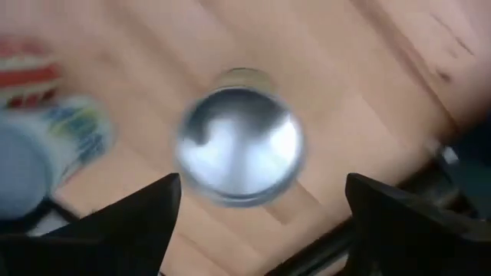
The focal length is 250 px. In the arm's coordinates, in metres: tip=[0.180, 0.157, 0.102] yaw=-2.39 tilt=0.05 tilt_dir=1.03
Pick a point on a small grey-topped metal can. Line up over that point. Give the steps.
Small grey-topped metal can: pixel (241, 142)
Going straight down, the gripper lands at: (265, 156)
Offset right in the picture ≈ -0.013 m
Offset up in the picture ≈ 0.008 m
Picture right, in the arm's axes = (cos(yaw), sin(yaw)) = (cos(-2.39), sin(-2.39)) = (-0.731, -0.683)
Picture up, in the arm's axes = (-sin(yaw), cos(yaw)) = (0.683, -0.731)
Move = offset right × picture right + offset up × picture up = -0.013 × (-0.731, -0.683) + 0.008 × (0.683, -0.731) = (0.015, 0.003) m
Goal = tip + move = (0.180, 0.157) + (0.015, 0.003) = (0.195, 0.160) m
Length of the move = √(0.015² + 0.003²) = 0.015 m
Lined up to begin with (within 0.02 m)? 0.015 < 0.02, so yes
